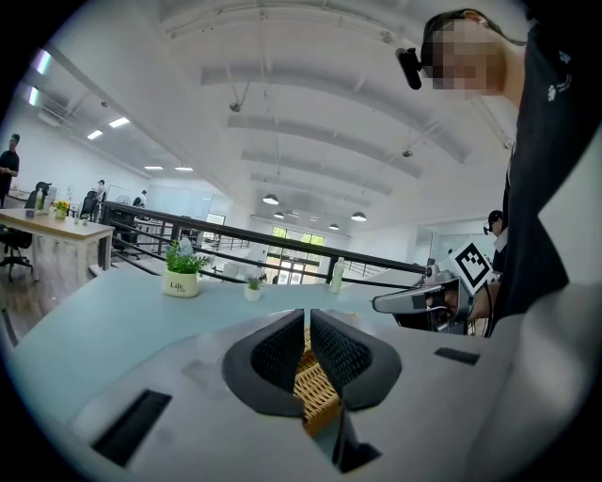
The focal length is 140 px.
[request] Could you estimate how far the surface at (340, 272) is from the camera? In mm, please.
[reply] 820 mm
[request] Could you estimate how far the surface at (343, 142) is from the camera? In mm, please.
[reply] 3074 mm
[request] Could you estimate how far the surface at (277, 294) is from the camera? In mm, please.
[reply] 619 mm
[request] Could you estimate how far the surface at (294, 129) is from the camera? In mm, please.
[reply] 2955 mm
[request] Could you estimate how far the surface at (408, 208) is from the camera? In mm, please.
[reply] 4070 mm
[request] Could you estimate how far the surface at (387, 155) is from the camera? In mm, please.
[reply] 3118 mm
